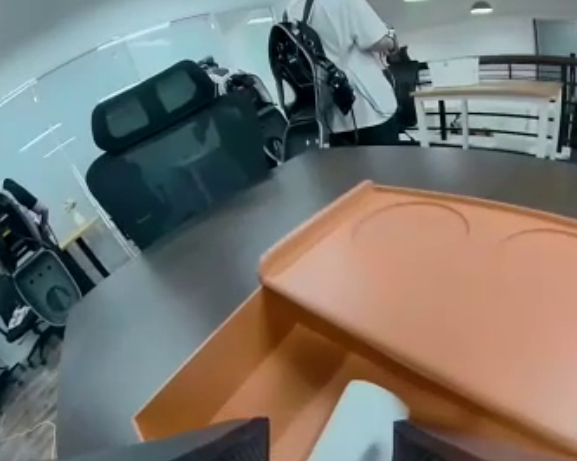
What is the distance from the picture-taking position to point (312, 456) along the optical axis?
10.4 cm

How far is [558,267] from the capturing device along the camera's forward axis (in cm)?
11.0

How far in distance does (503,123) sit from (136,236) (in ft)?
11.455

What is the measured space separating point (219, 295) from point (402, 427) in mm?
299

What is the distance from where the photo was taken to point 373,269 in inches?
6.68

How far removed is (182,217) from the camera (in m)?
0.767

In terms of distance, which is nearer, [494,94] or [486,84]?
[494,94]

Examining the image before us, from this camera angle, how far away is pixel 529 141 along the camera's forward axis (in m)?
2.219

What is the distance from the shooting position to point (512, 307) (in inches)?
4.12

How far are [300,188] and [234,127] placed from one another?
1.180 feet

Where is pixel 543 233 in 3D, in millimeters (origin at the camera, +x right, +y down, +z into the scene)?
(176, -9, 136)

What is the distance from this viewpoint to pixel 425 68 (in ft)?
8.291

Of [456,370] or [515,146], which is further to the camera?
[515,146]

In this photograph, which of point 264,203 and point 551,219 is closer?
point 551,219

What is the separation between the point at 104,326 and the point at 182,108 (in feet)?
2.041

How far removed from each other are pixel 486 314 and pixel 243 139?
802 mm

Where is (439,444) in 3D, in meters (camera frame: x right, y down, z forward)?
(0.044, 0.061, 0.052)

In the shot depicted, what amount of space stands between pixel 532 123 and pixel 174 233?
137.00 inches

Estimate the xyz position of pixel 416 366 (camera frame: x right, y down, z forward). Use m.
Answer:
(0.061, 0.063, 0.103)

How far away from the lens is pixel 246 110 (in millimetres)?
817

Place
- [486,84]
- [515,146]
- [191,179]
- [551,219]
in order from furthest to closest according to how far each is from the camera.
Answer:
[515,146] > [486,84] > [191,179] > [551,219]

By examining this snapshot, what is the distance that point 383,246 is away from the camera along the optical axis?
185 millimetres

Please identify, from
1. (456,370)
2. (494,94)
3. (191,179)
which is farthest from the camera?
(494,94)
